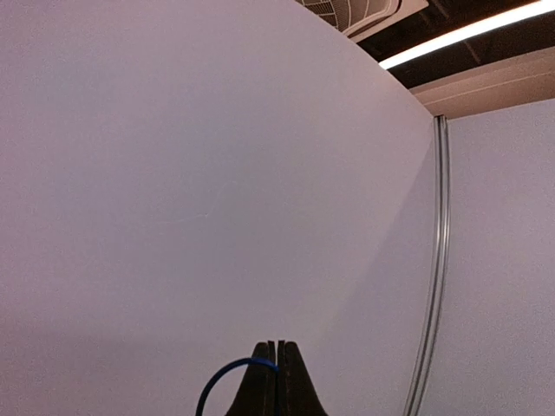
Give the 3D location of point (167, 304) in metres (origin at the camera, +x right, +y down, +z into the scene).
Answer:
(-0.114, 0.108, 0.290)

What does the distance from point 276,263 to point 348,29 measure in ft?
6.16

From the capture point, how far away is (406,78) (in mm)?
2379

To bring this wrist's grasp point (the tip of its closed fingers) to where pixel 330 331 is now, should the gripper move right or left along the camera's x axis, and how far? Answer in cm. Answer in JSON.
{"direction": "right", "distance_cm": 8.6}

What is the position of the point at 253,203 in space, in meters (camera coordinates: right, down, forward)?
(-0.026, -0.001, 0.357)

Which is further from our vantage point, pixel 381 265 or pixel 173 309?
pixel 381 265

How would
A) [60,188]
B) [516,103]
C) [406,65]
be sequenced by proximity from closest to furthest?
[60,188] < [516,103] < [406,65]

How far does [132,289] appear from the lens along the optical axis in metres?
0.27

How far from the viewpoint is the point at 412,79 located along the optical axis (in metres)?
2.32

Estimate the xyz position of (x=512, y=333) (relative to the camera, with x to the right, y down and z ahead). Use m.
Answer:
(0.501, 0.272, 0.441)

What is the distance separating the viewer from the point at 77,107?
0.806 feet

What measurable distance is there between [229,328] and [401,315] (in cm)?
38.8

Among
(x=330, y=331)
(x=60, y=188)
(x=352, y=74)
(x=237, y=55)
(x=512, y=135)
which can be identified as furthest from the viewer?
(x=512, y=135)

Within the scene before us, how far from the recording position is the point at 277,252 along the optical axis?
373 mm

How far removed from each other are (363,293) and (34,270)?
1.528 ft

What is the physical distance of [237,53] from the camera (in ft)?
1.15

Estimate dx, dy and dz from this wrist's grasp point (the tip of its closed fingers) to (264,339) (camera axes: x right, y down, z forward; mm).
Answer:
(-14, 122, 259)

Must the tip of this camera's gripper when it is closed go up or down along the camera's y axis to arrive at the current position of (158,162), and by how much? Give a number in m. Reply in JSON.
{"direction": "up", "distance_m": 0.096}

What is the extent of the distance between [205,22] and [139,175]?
0.706 feet

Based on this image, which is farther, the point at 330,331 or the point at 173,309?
the point at 330,331

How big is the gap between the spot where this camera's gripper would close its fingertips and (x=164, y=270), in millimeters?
231

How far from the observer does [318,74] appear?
43.1 cm

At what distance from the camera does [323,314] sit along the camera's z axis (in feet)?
1.35

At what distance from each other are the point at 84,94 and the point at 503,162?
30.87 inches

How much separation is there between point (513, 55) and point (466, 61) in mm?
413

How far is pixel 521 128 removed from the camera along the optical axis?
1.662ft

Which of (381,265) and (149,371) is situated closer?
(149,371)
